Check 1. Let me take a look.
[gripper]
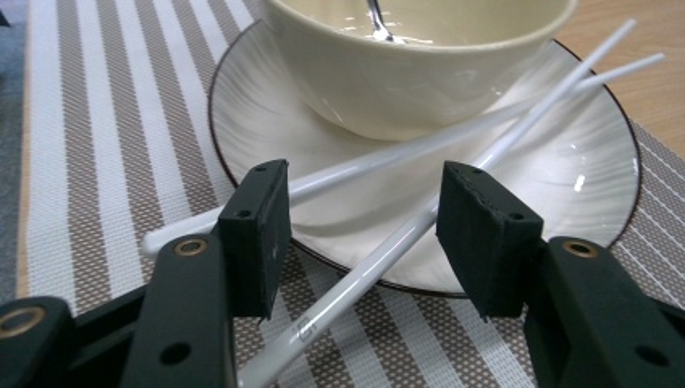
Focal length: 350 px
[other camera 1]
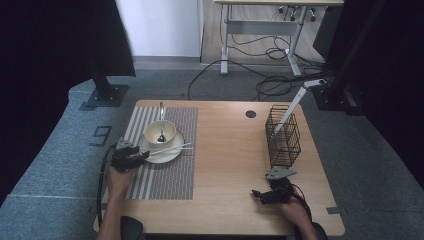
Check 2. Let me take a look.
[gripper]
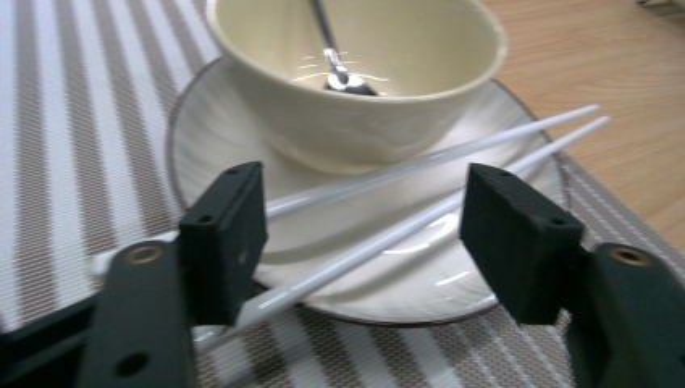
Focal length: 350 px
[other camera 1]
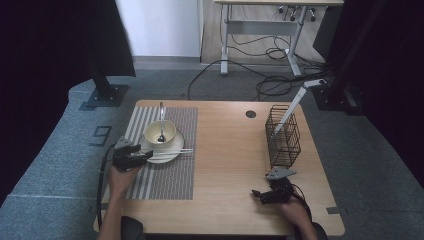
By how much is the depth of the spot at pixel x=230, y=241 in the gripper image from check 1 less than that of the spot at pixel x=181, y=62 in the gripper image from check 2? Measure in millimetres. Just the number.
152
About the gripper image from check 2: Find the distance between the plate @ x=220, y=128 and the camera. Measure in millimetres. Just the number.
174
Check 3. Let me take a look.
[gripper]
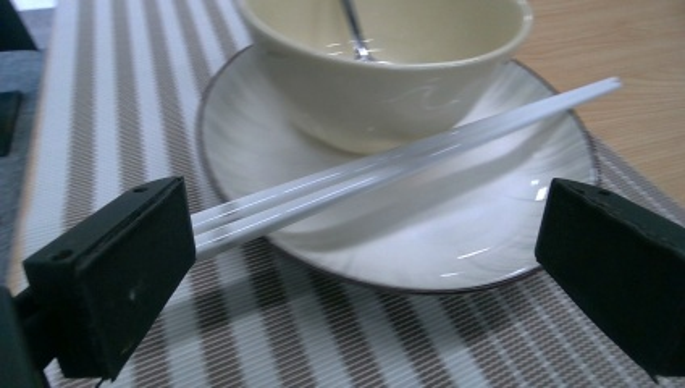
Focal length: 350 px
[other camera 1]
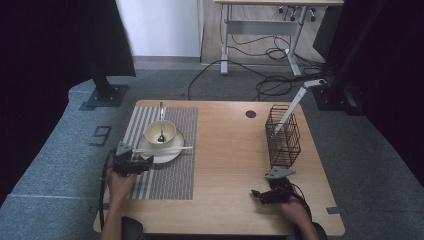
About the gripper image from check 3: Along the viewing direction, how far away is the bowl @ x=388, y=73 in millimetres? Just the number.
112
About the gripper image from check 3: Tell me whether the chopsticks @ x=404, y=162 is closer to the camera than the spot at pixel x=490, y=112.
yep
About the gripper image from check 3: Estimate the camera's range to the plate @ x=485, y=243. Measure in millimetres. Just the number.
150
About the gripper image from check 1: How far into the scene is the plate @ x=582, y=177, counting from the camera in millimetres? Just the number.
153
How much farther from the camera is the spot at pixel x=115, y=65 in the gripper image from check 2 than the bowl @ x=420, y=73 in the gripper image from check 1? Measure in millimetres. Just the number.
109
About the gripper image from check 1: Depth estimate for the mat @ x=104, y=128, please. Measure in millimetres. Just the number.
169
